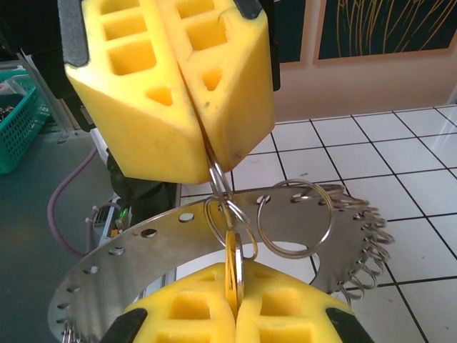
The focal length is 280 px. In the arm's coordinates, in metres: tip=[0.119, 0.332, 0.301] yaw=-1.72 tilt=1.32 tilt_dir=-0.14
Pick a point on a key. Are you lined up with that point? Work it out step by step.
Key: at (231, 259)
Going straight down, the gripper lands at: (234, 278)
Gap right in the image ≈ 0.000 m
Gap up in the image ≈ -0.005 m, ignoring height (the point only appears above the landing spot because of the viewpoint)
Image right, in the arm's axes = (cos(yaw), sin(yaw)) = (cos(-1.72), sin(-1.72)) = (-0.149, -0.989)
Image up, in the arm's axes = (-sin(yaw), cos(yaw)) = (0.989, -0.149)
Move = gap right × image right + gap up × image up = 0.000 × (-0.149, -0.989) + (-0.005) × (0.989, -0.149) = (-0.005, 0.001) m
Goal = tip + move = (0.119, 0.332) + (-0.005, 0.001) = (0.114, 0.333) m
Distance to move = √((-0.005)² + 0.001²) = 0.005 m
Lined up (within 0.02 m)? 0.005 < 0.02, so yes
